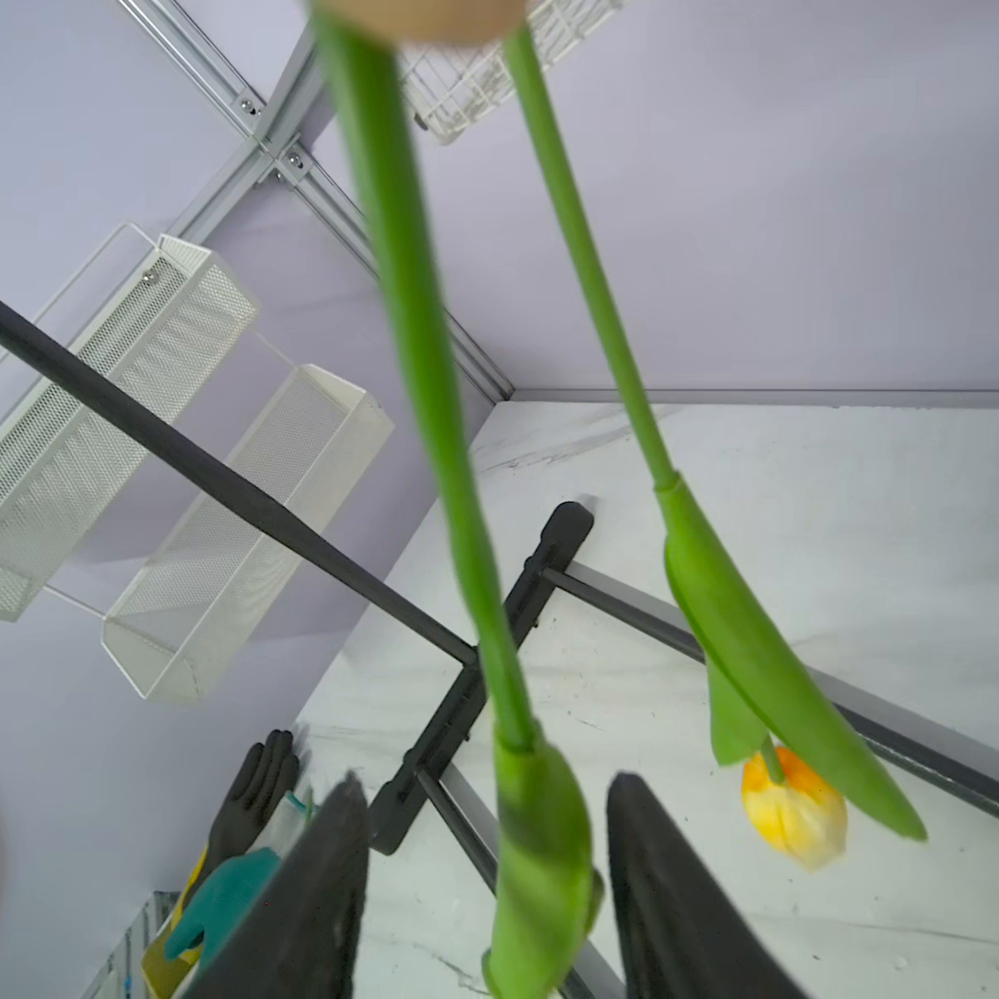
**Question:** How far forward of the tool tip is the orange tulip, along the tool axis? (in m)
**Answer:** Around 0.059 m

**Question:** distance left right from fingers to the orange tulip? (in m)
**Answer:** 0.104 m right

